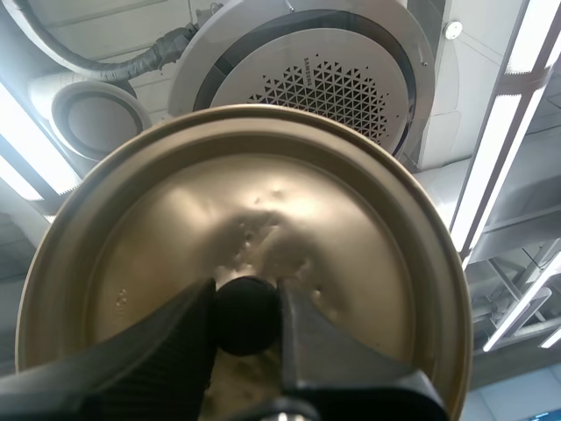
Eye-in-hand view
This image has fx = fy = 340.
<question>depth from camera for the black knob at column 245, row 313
[m] Answer in a sentence.</question>
<answer>The black knob at column 245, row 313 has a depth from the camera of 0.12 m.</answer>
<question>Pixel column 478, row 80 nearer to the lens than pixel column 480, row 403?</question>
<answer>Yes</answer>
<question>At what distance from the camera does pixel column 500, row 181 appear? [m] Answer in a sentence.</question>
<answer>The distance from the camera to pixel column 500, row 181 comes out to 1.73 m.</answer>
<question>Which one is closer up, pixel column 69, row 127 or pixel column 499, row 293? Answer in a sentence.</question>
<answer>Of pixel column 69, row 127 and pixel column 499, row 293, nearest the camera position is pixel column 69, row 127.</answer>
<question>Need depth of pixel column 354, row 51 from the camera. [m] Answer in a sentence.</question>
<answer>The camera sees pixel column 354, row 51 at a depth of 1.07 m.</answer>
<question>How far is pixel column 528, row 95 from me, looking through this camera? [m] Answer in a sentence.</question>
<answer>The distance from the camera to pixel column 528, row 95 is 1.34 m.</answer>
